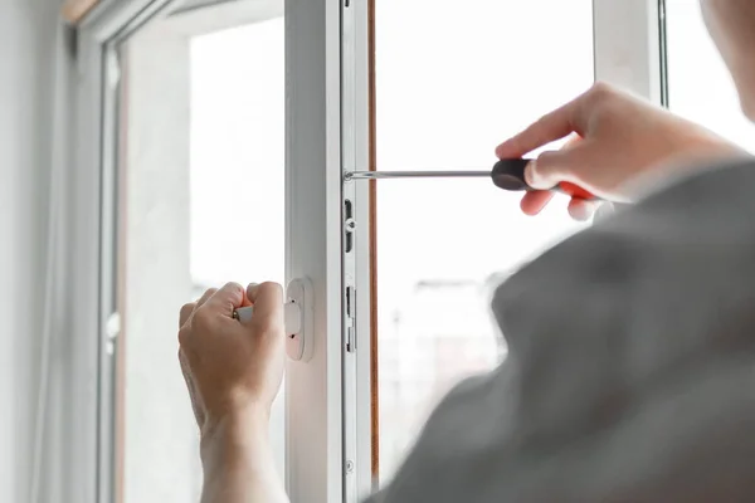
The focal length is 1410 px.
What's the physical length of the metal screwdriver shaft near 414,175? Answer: Around 0.12 m
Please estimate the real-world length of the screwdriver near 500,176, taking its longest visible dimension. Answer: Around 0.19 m
